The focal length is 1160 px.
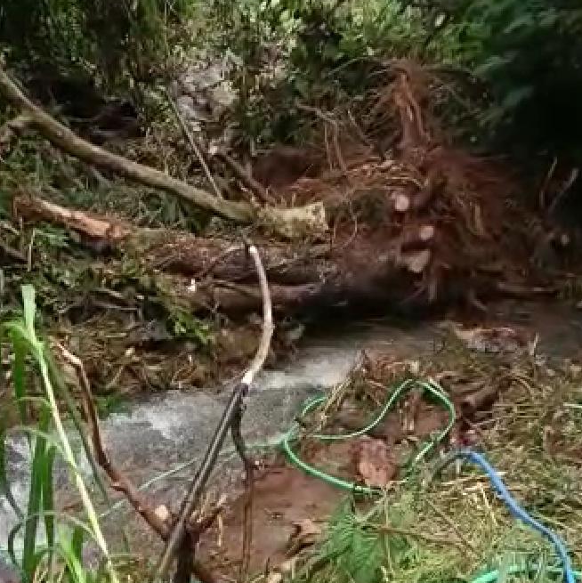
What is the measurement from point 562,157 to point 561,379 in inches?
66.8

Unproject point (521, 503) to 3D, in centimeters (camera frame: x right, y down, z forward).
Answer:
(57, 53, 288)

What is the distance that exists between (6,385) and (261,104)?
8.52 feet

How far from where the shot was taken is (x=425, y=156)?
483 cm

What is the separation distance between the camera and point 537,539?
261cm

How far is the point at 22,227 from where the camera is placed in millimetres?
4213

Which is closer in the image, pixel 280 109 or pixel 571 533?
pixel 571 533

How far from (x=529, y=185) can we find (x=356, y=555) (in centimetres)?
296

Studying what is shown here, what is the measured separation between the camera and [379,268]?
14.5 ft

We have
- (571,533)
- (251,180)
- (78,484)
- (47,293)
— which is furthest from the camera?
(251,180)

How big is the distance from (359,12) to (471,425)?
3401 mm

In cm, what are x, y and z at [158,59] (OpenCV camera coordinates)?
(-64, -112, 561)

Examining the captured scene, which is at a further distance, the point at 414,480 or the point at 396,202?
the point at 396,202

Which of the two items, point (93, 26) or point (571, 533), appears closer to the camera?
point (571, 533)

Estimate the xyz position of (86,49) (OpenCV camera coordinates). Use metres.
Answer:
(-1.00, -1.19, 5.71)

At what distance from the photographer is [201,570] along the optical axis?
6.91ft

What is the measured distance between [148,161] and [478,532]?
3207 mm

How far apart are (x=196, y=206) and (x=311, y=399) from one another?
2.81 feet

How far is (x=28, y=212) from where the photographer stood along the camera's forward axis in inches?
168

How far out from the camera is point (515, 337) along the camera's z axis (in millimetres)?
4292

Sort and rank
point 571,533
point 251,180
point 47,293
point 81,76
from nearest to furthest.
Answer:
point 571,533
point 47,293
point 251,180
point 81,76

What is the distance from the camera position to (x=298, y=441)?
11.5 feet

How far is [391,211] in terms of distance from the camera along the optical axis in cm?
455
